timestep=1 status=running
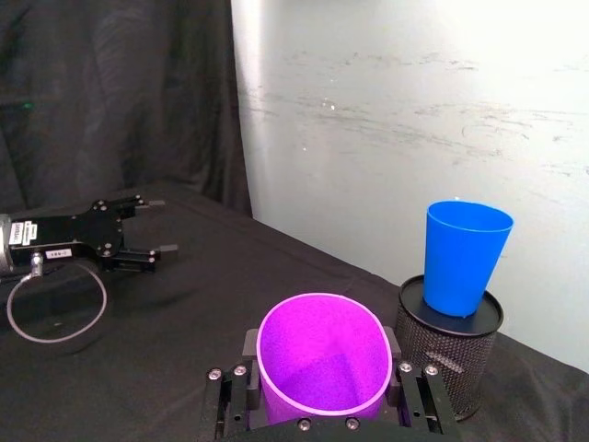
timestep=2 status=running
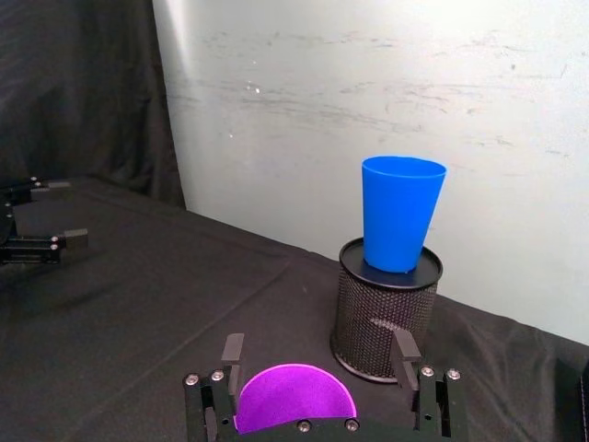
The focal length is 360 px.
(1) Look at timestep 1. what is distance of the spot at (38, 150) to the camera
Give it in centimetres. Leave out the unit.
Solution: 70.9
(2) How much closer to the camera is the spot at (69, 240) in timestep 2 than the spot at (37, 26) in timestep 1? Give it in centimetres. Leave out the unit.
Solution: 32.7
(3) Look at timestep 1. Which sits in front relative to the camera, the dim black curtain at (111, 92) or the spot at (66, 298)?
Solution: spot at (66, 298)
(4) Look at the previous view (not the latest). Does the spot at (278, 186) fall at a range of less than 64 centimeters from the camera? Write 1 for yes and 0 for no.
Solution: 0
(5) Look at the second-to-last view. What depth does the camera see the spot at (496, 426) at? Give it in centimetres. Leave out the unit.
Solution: 31.0
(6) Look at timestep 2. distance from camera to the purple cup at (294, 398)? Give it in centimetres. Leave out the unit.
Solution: 21.4
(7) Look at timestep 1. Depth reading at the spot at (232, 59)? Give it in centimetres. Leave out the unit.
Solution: 97.6
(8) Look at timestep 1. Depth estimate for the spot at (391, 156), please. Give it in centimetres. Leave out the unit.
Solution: 78.0
